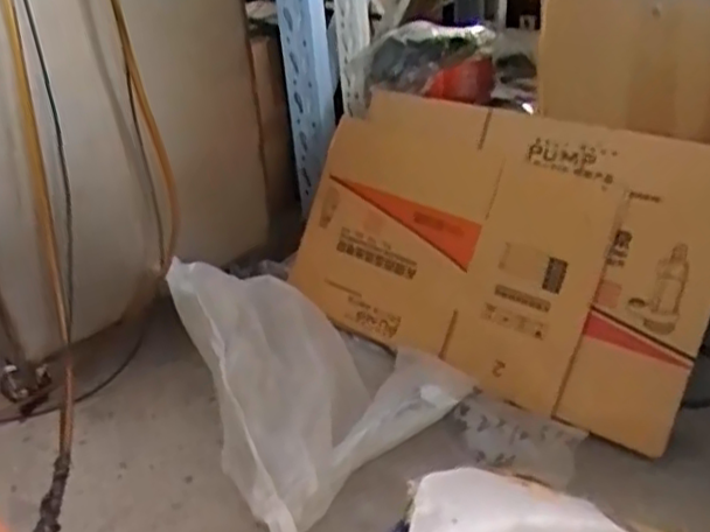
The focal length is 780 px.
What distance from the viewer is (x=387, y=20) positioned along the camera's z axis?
4.514 ft

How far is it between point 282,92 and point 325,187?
28.1 centimetres

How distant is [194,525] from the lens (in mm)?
932

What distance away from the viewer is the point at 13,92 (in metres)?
0.780

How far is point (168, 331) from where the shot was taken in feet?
3.843

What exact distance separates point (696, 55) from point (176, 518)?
81.5 cm

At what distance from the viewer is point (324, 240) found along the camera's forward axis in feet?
4.056

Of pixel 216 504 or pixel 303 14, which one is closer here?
pixel 216 504

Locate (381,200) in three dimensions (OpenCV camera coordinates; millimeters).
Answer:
(40, -102, 1197)

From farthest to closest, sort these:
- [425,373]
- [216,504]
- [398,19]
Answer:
[398,19], [425,373], [216,504]

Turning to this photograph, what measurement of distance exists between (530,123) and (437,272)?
24.7 cm

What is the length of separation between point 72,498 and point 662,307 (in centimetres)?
78.9

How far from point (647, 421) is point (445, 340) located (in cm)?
28.9

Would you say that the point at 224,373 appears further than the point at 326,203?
No

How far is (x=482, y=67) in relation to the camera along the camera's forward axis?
4.149ft

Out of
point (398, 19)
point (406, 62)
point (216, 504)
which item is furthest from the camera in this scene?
point (398, 19)

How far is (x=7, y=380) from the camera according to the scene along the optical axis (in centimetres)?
111.2

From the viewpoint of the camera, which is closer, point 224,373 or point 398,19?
point 224,373

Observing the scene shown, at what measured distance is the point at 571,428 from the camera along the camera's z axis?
1.010m

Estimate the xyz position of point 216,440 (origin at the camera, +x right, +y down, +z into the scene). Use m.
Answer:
(-0.186, 0.235, 1.037)

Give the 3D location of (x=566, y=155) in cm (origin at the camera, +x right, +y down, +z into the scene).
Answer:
(28.0, -14.6, 104.3)

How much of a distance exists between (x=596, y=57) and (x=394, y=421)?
51.7 centimetres

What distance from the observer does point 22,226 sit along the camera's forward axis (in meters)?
1.080
